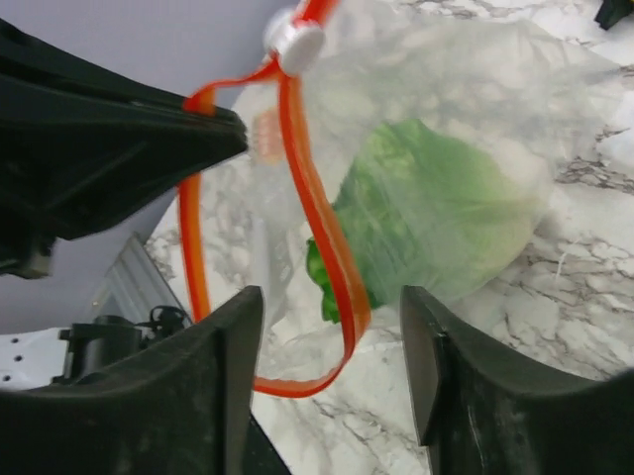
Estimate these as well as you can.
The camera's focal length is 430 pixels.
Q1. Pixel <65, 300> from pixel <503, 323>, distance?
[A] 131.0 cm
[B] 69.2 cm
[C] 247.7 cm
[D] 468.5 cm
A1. B

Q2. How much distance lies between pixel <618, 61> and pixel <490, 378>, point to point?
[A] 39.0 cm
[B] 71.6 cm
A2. A

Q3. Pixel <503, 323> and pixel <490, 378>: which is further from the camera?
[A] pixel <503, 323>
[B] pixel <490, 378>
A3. A

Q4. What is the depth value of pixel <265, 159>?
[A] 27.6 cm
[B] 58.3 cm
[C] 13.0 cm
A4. B

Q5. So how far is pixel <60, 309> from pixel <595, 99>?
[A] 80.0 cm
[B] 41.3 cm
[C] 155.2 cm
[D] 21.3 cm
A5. A

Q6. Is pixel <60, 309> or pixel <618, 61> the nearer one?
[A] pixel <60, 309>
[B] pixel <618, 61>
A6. B

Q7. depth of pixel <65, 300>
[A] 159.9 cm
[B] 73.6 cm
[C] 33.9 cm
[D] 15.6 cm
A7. B

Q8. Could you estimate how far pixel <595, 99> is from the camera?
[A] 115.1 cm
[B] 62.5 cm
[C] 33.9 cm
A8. C

